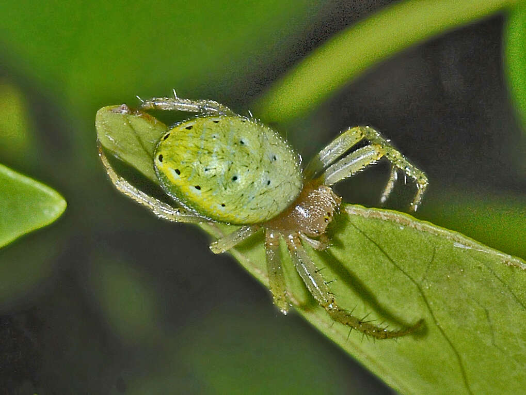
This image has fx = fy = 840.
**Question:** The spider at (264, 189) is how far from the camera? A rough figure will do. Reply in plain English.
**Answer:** 3 cm or so.

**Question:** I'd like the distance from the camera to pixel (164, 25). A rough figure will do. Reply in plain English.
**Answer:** It's roughly 3 cm from the lens.

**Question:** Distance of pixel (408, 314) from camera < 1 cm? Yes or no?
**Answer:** No

